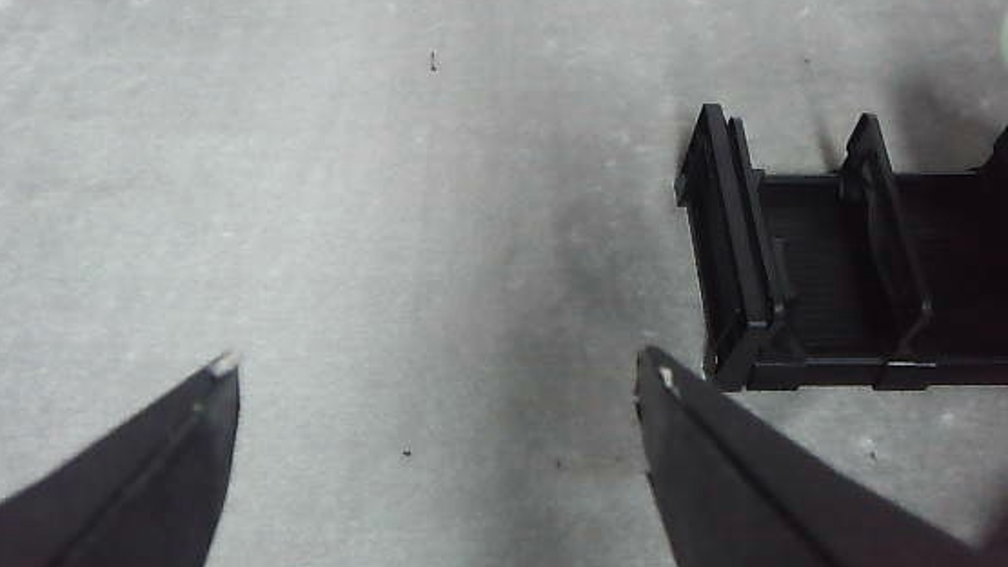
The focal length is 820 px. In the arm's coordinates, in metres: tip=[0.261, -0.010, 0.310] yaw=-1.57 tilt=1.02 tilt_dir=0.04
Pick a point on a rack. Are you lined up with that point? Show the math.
Rack: pixel (829, 288)
Spot straight below the gripper: below the image
Offset right in the image ≈ 0.183 m
Offset up in the image ≈ 0.167 m
Image right, in the arm's axes = (cos(yaw), sin(yaw)) = (cos(-1.57), sin(-1.57)) = (0.001, -1.000)
Image up, in the arm's axes = (-sin(yaw), cos(yaw)) = (1.000, 0.001)
Move = offset right · image right + offset up · image up = 0.183 · (0.001, -1.000) + 0.167 · (1.000, 0.001) = (0.167, -0.183) m
Target = tip + move = (0.261, -0.010) + (0.167, -0.183) = (0.428, -0.193) m
Length of the move = √(0.167² + (-0.183)²) = 0.248 m
Lined up (within 0.02 m)? 0.248 ≥ 0.02, so no
